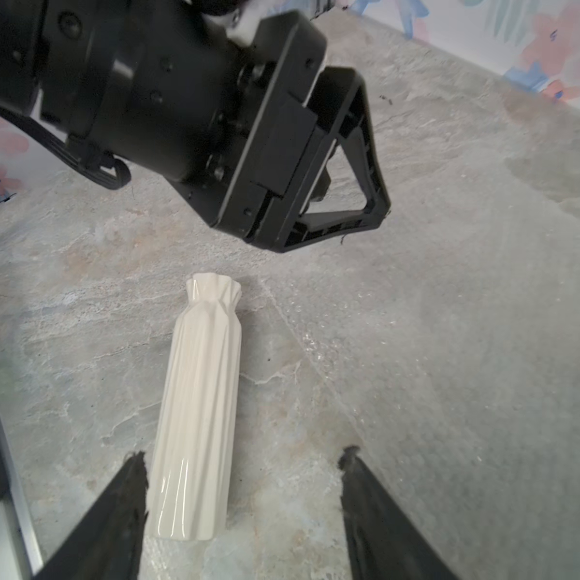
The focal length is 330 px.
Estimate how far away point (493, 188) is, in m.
0.370
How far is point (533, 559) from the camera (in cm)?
22.3
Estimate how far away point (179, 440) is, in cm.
24.2
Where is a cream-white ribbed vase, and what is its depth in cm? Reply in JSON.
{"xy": [190, 472], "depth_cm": 23.2}
